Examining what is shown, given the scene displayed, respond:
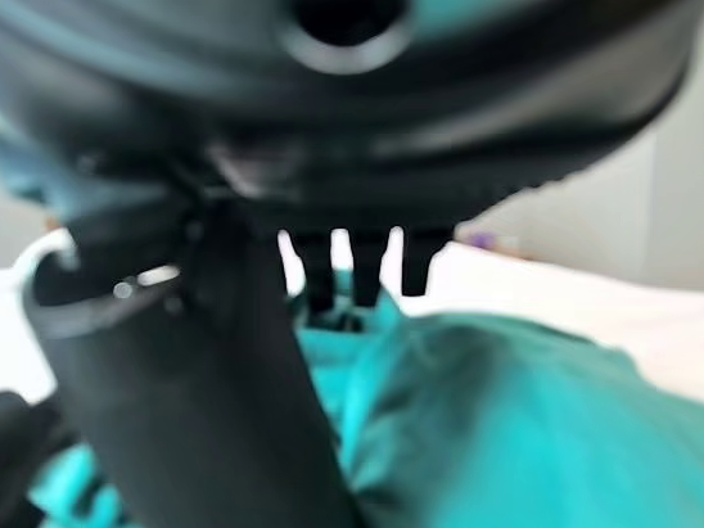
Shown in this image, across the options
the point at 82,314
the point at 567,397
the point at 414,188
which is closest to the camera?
the point at 82,314

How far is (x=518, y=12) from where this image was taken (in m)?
0.04

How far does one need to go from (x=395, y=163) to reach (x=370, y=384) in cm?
8.3

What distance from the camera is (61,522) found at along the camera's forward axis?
0.13 meters

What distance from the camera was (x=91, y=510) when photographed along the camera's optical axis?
0.421 ft

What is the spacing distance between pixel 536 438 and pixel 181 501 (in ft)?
0.29

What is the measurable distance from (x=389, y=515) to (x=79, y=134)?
3.65 inches

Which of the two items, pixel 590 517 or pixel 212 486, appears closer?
pixel 212 486

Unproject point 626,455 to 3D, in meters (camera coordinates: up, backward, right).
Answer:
(-0.051, -0.098, 0.074)

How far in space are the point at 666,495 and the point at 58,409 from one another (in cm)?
25.0

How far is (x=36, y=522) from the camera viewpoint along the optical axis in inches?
5.78

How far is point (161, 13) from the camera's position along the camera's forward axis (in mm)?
44

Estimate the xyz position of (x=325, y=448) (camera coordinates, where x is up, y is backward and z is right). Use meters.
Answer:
(-0.031, -0.064, -0.004)

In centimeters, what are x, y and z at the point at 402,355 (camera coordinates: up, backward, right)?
(-3.2, -13.2, 1.8)

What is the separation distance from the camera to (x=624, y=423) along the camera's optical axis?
0.346 feet

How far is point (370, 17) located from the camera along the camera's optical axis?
0.05 m

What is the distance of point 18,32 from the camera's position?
45 mm

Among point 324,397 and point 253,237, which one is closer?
point 253,237

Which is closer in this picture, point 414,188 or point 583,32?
point 583,32

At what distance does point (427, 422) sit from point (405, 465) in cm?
1.5

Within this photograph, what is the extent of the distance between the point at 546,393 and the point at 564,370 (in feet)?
0.05

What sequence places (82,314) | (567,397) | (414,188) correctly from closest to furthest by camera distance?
(82,314) < (414,188) < (567,397)

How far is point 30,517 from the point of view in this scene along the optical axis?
147 mm
